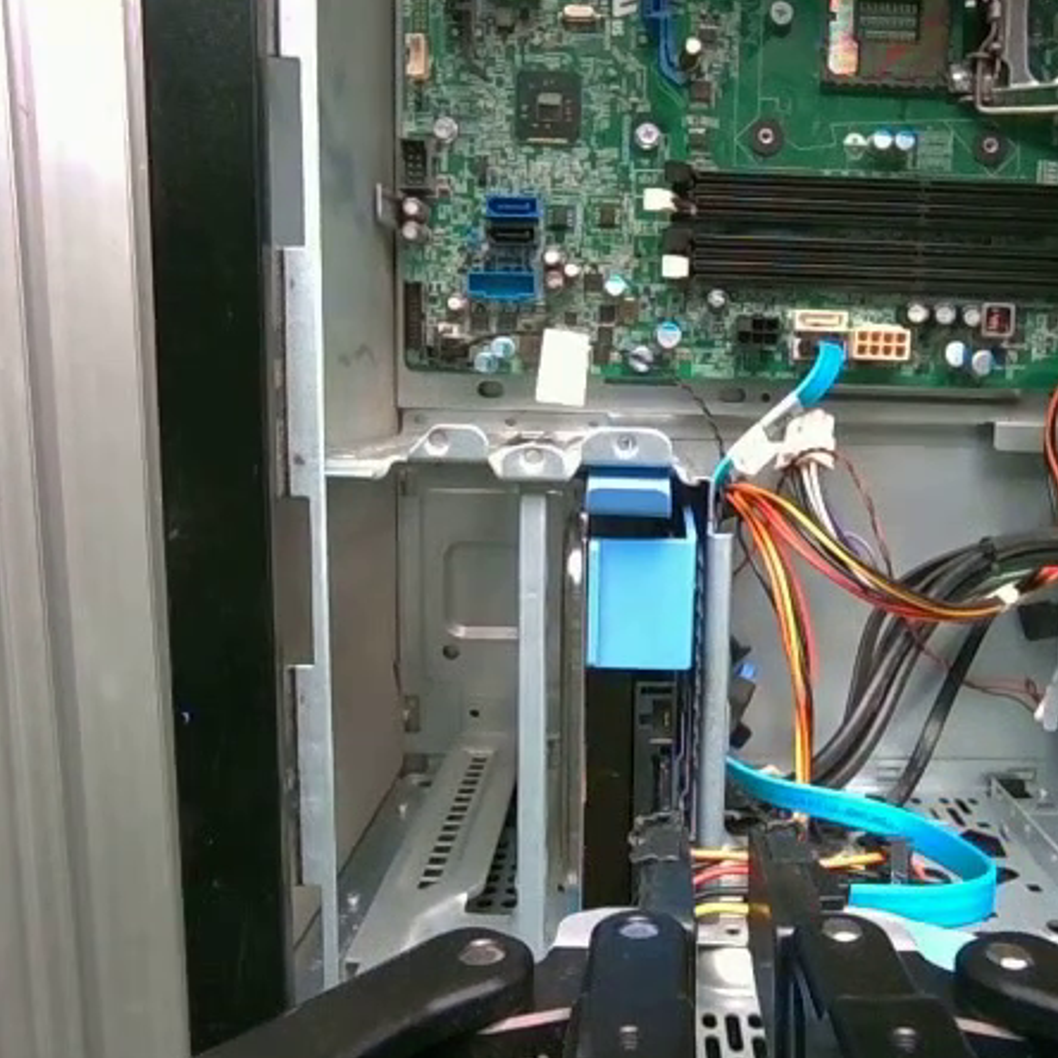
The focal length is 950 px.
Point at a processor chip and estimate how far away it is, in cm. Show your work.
Pixel: (887, 3)
Endpoints: (828, 20), (949, 26)
Apparent size = √((949 - 828)² + (26 - 20)²) = 121 px
Physical size ≈ 4.0 cm
Distance = focal length · physical size / apparent size = 950 · 4.0 / 121 = 31.4 cm
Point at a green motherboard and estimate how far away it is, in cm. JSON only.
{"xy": [613, 86], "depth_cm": 30.8}
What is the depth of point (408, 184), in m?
0.301
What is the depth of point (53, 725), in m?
0.350
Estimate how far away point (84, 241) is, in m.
0.327
